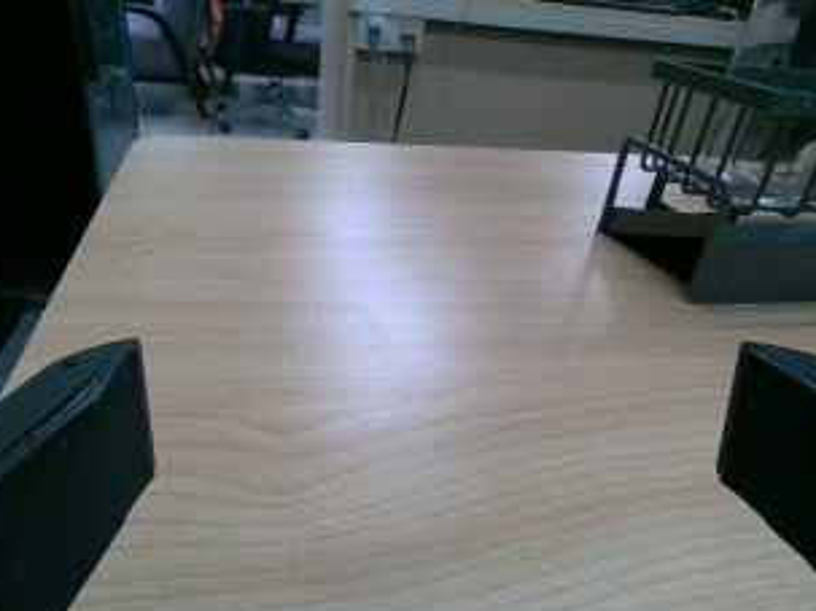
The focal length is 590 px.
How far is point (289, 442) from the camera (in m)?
0.188
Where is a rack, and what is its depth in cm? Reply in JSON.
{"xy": [776, 224], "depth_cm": 28.7}
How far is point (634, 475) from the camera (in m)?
0.189
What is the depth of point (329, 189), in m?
0.394
